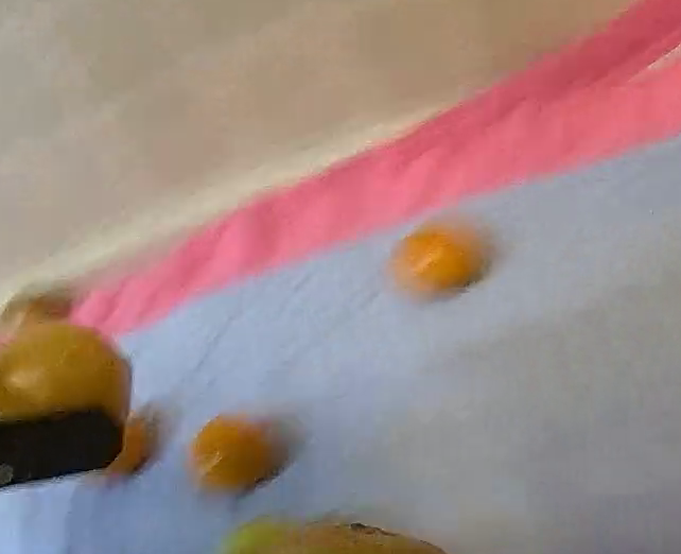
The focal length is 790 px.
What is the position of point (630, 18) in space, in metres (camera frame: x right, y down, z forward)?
(0.168, -0.159, 0.435)

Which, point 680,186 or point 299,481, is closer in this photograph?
point 299,481

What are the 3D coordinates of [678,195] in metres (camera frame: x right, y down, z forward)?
(0.169, -0.046, 0.379)

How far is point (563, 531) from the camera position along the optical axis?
28.5cm

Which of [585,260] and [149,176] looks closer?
[585,260]

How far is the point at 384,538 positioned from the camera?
12.7cm

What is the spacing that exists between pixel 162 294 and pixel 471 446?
0.769 ft

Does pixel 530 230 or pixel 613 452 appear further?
pixel 530 230

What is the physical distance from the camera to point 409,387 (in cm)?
36.2

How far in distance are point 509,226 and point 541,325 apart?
7.1cm

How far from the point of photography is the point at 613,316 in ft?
1.14

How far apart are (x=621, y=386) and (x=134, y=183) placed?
326 mm

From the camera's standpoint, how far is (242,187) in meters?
0.50

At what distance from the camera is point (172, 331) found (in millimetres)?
452

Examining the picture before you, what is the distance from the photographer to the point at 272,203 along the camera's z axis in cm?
48.7

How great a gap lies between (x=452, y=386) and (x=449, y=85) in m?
0.20

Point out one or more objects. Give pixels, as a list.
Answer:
- green fruit (251, 546)

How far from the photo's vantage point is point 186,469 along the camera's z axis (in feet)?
1.24
